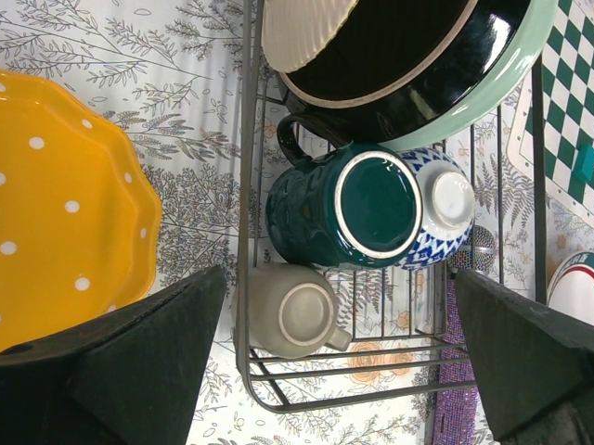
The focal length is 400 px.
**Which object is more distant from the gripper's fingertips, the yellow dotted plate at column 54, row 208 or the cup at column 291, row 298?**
yellow dotted plate

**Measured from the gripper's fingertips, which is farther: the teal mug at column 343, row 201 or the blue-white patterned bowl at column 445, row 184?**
blue-white patterned bowl

